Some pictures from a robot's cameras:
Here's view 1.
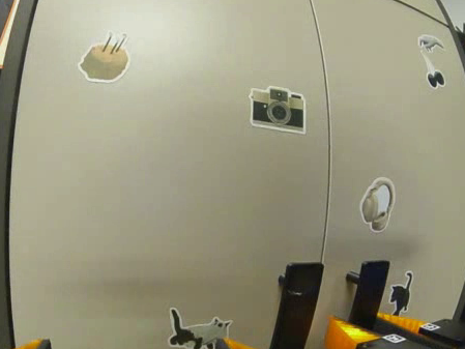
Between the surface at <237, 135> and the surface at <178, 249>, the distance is 108 mm.
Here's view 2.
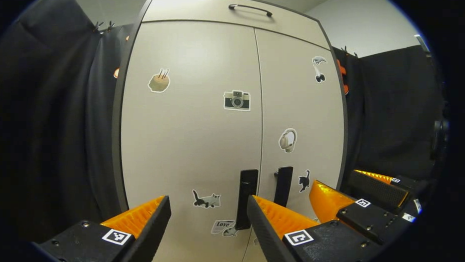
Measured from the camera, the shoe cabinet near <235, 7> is 280 mm away.
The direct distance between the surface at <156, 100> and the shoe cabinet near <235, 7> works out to 321 mm.
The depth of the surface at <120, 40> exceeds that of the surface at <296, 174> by 274 mm.
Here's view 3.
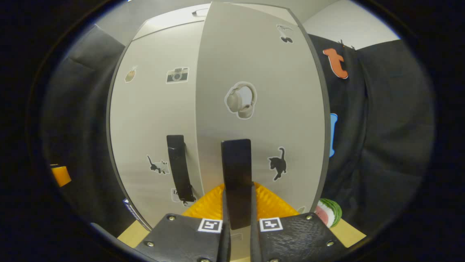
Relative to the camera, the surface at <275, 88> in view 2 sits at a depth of 296 mm.
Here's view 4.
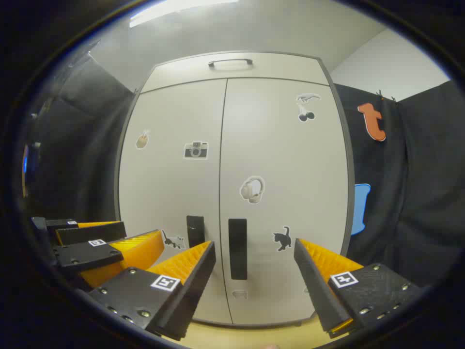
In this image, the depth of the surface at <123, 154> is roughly 313 mm.
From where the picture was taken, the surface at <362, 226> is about 515 mm away.
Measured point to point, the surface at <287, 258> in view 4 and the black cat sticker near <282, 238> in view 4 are 50 mm apart.
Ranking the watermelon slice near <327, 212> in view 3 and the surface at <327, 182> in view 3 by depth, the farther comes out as the surface at <327, 182> in view 3.
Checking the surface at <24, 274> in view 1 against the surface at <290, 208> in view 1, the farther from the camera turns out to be the surface at <290, 208> in view 1.
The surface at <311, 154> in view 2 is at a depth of 313 mm.
